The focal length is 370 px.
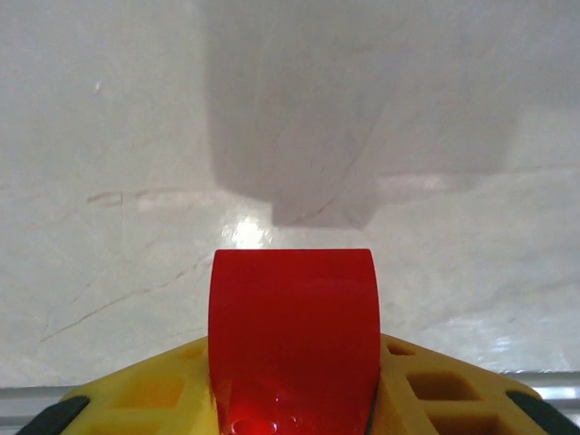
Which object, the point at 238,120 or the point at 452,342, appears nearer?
the point at 238,120

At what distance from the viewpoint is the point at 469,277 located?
0.446 ft

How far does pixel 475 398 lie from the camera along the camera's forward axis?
6.2 centimetres

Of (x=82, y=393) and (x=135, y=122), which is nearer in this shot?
(x=82, y=393)

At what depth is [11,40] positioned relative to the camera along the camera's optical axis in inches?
4.11

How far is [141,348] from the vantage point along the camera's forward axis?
158 mm

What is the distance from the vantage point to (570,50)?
101 mm

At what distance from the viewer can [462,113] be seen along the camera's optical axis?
0.11 metres

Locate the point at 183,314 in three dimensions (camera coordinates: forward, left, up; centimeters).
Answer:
(14.9, 4.3, -3.9)

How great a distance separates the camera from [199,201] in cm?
12.6

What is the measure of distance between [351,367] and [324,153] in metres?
0.07

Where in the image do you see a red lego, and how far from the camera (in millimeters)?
(294, 338), 69 millimeters

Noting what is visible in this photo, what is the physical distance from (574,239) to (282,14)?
12.2cm

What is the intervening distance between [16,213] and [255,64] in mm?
100

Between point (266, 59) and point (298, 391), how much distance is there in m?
0.09

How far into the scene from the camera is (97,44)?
0.10 meters

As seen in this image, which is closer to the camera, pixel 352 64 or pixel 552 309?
pixel 352 64

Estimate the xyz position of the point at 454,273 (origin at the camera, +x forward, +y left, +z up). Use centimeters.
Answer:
(13.5, -6.0, -2.0)
